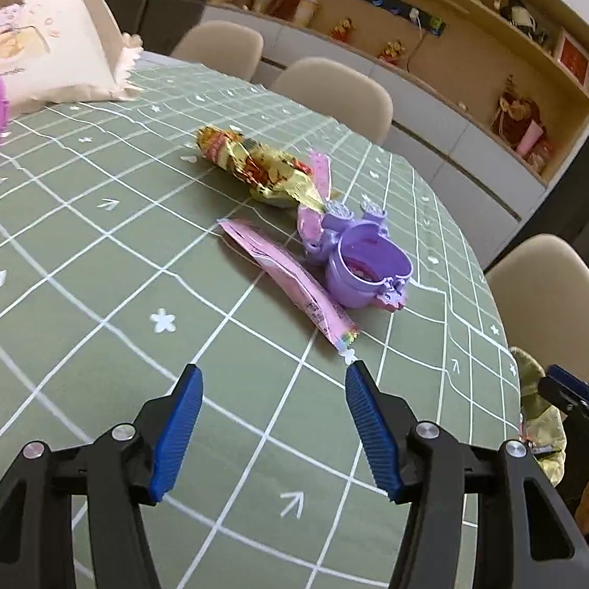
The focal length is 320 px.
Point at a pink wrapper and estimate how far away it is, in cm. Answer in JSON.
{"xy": [290, 279], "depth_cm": 19.9}
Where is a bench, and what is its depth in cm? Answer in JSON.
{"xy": [69, 284], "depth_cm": 14.9}
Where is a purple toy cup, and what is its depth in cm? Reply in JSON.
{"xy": [366, 268], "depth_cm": 23.6}
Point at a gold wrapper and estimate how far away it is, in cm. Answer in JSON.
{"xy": [260, 168], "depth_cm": 22.7}
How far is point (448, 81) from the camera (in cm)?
101.8
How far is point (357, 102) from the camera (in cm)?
82.8
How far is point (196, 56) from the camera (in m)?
0.96
